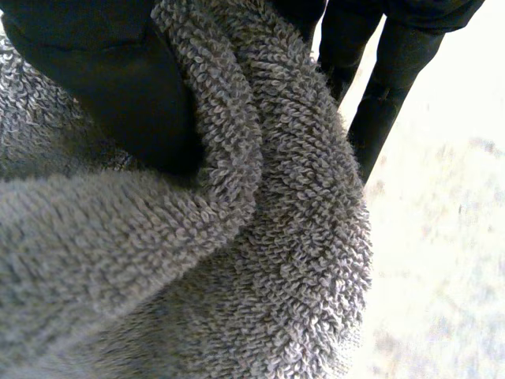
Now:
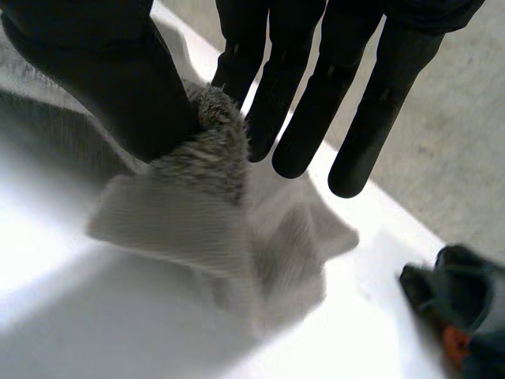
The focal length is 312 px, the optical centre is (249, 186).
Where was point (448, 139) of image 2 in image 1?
[400, 364]
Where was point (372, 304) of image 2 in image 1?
out of view
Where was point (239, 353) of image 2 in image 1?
out of view
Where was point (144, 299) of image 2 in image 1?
out of view
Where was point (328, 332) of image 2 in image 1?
out of view
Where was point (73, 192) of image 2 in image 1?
out of view
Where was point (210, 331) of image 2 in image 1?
out of view
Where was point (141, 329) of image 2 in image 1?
out of view
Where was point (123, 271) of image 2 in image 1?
out of view
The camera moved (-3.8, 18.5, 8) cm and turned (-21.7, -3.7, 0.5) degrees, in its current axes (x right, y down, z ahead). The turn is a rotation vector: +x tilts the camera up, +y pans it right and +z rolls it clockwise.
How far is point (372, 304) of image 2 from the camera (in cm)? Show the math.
Match in image 1: out of view, so can't triangulate
Depth ≈ 29.4 cm
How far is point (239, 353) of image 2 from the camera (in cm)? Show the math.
Match in image 1: out of view, so can't triangulate
Depth ≈ 18.1 cm
